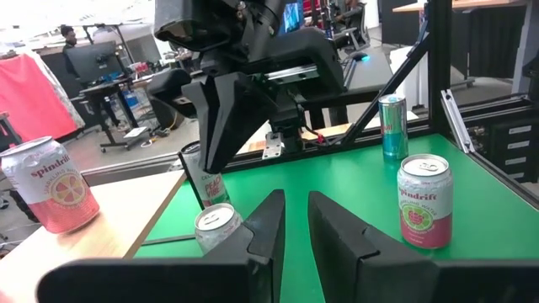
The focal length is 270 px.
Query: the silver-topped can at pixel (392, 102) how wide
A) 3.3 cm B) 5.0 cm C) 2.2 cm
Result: B
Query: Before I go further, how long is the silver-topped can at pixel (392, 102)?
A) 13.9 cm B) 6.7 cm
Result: A
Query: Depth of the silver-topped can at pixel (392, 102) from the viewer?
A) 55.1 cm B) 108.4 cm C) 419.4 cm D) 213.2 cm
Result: A
